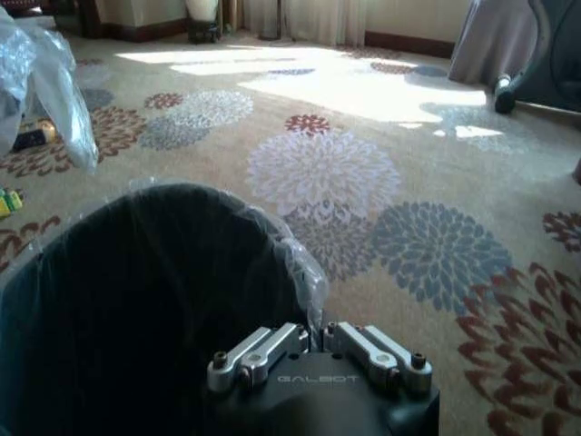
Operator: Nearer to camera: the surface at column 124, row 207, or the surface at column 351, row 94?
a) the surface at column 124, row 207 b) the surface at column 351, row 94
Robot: a)
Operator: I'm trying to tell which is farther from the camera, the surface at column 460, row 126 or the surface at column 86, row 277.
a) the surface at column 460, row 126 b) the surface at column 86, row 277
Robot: a)
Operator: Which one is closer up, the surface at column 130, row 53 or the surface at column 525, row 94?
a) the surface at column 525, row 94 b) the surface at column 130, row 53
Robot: a)
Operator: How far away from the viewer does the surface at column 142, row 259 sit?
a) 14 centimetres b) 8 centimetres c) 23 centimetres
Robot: c)
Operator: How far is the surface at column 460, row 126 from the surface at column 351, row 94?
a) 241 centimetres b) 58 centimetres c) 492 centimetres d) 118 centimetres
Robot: b)
